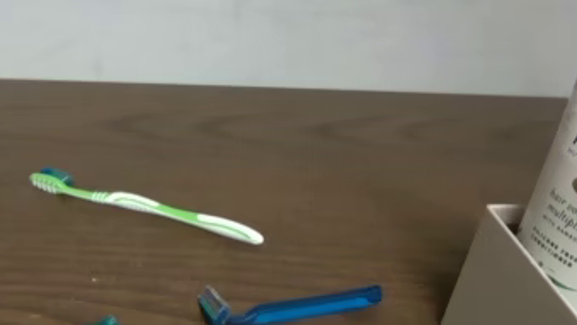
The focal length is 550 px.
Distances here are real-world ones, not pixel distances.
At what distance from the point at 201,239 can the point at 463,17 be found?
0.419 meters

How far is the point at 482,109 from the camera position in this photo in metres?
0.661

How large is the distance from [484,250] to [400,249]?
116 mm

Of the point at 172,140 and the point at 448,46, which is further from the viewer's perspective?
the point at 448,46

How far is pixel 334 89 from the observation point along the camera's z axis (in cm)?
65.9

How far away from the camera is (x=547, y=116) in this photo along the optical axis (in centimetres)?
66.3

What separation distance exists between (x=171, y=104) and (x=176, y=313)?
29.3 centimetres

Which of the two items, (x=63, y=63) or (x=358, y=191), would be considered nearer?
(x=358, y=191)

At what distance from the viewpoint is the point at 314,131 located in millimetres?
556

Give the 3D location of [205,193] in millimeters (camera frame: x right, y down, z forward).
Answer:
(-68, 25, 439)

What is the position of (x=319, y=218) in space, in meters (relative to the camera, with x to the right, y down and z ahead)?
(0.022, 0.043, 0.430)

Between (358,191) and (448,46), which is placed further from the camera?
(448,46)

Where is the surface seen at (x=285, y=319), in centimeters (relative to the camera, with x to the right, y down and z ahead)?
(-0.3, 9.4, 33.2)

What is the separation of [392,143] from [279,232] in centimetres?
19.3

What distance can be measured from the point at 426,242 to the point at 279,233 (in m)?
0.110

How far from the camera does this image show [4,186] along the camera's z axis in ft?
1.349

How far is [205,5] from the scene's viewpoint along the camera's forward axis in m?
0.576

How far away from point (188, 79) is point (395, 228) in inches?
11.95

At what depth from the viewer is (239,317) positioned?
1.060 feet

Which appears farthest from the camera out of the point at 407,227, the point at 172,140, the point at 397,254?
the point at 172,140

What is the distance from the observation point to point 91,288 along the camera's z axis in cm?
33.3

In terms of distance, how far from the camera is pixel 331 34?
2.035 feet

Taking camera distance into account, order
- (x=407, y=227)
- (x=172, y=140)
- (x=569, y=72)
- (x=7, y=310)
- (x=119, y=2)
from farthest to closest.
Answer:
(x=569, y=72) > (x=119, y=2) > (x=172, y=140) > (x=407, y=227) > (x=7, y=310)
